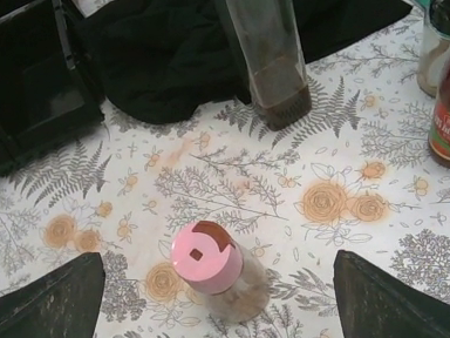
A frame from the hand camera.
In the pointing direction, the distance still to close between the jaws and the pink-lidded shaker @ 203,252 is 0.10 metres.
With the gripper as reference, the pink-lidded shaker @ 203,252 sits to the left.
